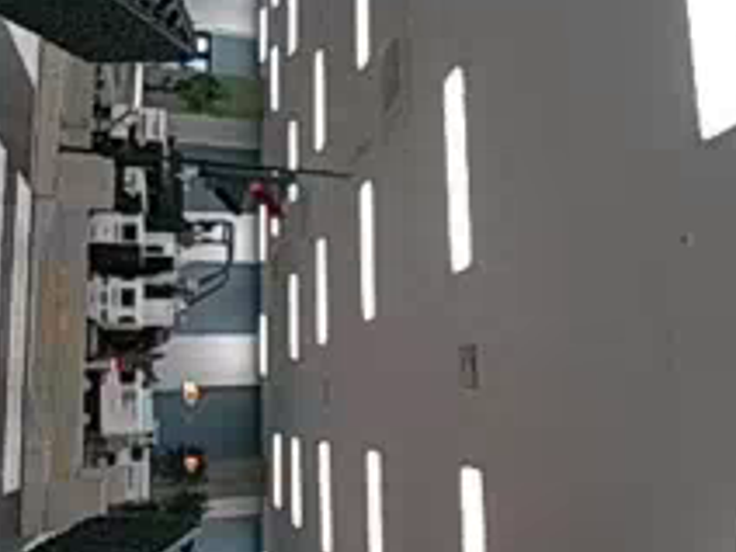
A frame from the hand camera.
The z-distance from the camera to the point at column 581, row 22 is 10 ft.
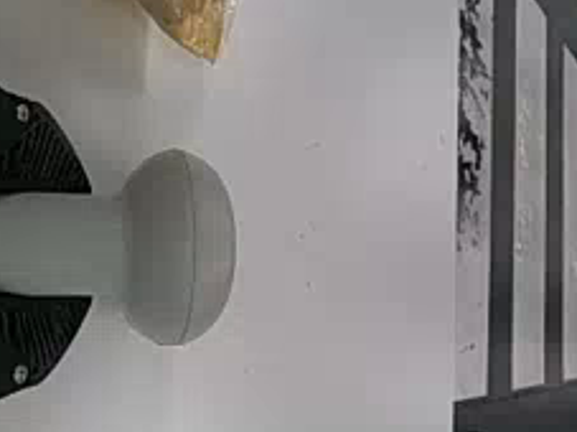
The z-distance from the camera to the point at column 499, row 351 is 9 ft.
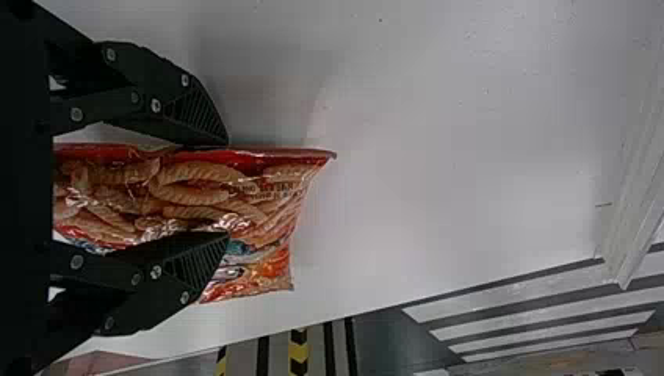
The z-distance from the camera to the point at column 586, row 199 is 1 ft.
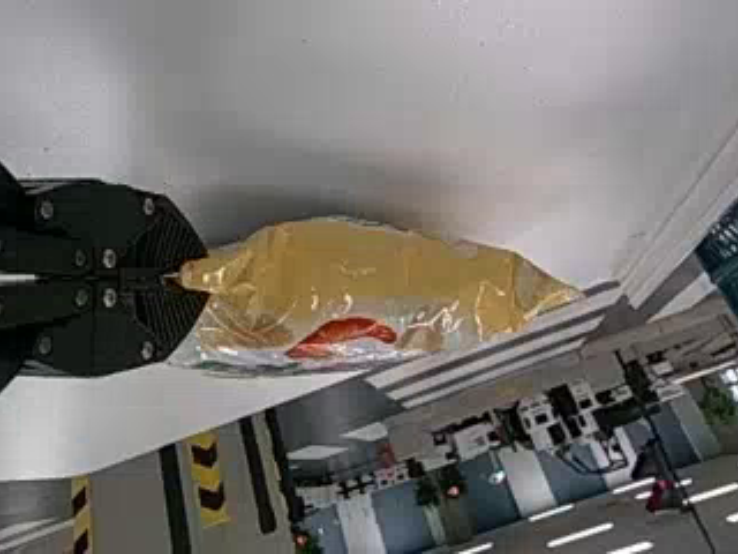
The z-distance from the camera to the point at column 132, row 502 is 7 ft.
